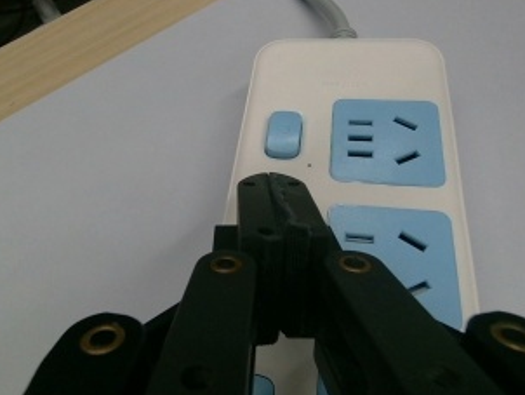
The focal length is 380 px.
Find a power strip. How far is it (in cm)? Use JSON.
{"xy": [346, 73], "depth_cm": 14.0}
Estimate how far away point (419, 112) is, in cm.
12.7
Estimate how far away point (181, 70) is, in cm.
19.6
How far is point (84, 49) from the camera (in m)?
0.249
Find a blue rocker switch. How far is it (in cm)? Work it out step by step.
Pixel: (284, 133)
Edge pixels: (266, 133), (300, 137)
Span in the image = sqrt((300 - 266)^2 + (137 - 133)^2) = 34 px
Actual span ≈ 1.2 cm
Distance = focal length * actual span / span in the image = 380 * 1.2 / 34 = 13.4 cm
